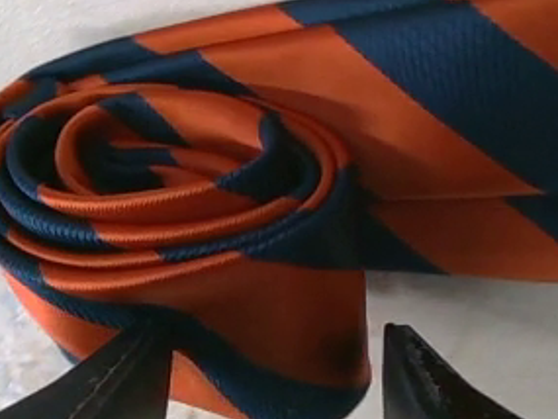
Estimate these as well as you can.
How far would I have to move to get from pixel [312, 390] to pixel [529, 91] in a straight line in cm?
Around 6.8 cm.
Estimate the real-world distance between pixel [457, 245] and pixel [294, 96]. (in cm)
Around 4.2 cm.
depth from camera for pixel [259, 139]
(in cm)
Around 13.7 cm.
